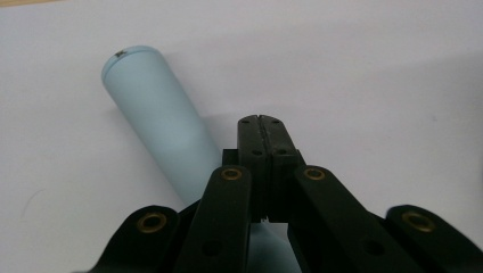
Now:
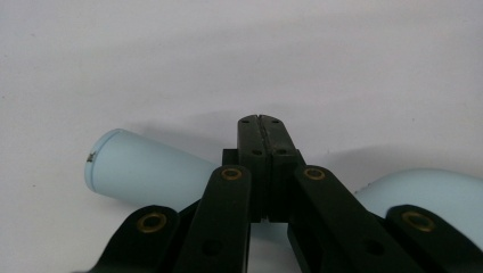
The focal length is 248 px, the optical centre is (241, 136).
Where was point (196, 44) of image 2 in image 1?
[90, 95]
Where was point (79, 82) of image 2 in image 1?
out of view
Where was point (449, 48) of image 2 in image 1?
[357, 91]
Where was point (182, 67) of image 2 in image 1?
[73, 121]
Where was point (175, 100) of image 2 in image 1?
[63, 159]
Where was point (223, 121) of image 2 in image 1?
[116, 180]
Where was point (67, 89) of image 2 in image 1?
out of view
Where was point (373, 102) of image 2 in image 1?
hidden
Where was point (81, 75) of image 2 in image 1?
out of view
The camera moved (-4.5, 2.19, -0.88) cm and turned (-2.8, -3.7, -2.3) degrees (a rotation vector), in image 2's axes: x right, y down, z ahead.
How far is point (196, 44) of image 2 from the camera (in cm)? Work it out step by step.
Match in image 1: (90, 95)
Lens distortion: small
With the camera's turn undone = (90, 95) rotated by (2.8, 3.7, 2.3) degrees = (112, 79)
Shift in x = 112 − 196 = -84 px
Pixels from centre = 112 − 241 = -129 px
Depth = (focal length × move right − pixels from centre × move ahead) ÷ shift = (248 × (-4.5) − (-129) × (-0.88)) ÷ (-84) = (-1116 − 113.52) ÷ (-84) = -1229.52 ÷ (-84) = 14.6 cm
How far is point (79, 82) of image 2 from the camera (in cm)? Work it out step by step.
Match in image 1: out of view, so can't triangulate
Estimated depth ≈ 14.0 cm
